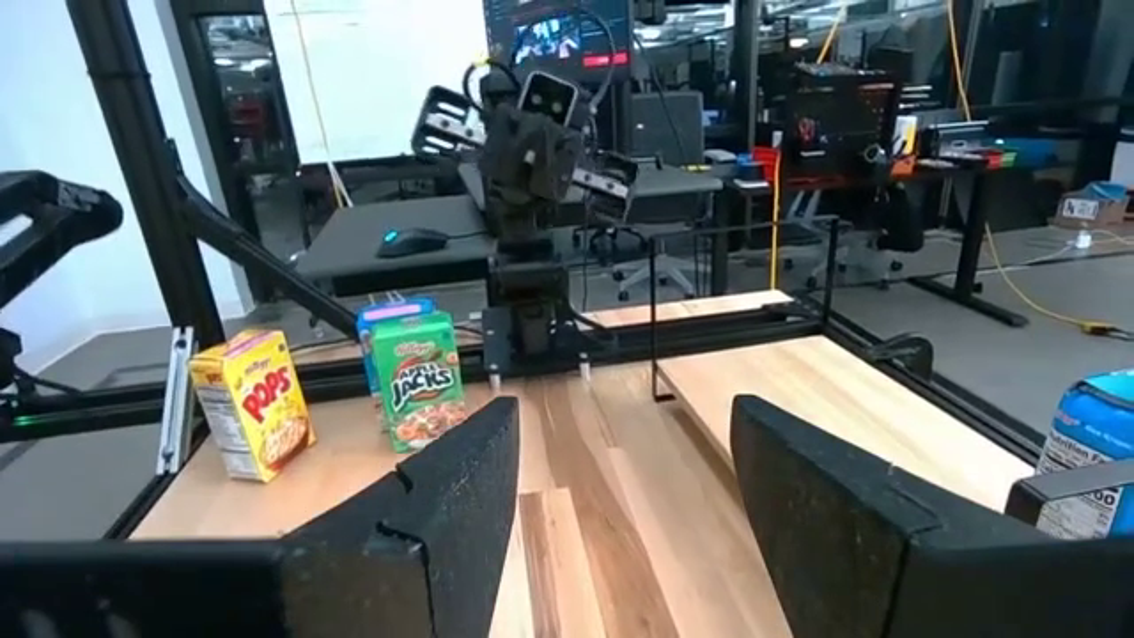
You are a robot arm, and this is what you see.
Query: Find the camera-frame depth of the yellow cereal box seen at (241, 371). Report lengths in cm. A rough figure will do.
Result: 50 centimeters
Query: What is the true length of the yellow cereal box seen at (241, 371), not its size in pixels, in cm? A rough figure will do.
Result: 13 centimeters
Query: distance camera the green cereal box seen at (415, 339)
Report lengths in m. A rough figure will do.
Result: 0.52 meters
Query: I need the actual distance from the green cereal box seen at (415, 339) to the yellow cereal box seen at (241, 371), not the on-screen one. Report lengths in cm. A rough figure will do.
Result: 15 centimeters
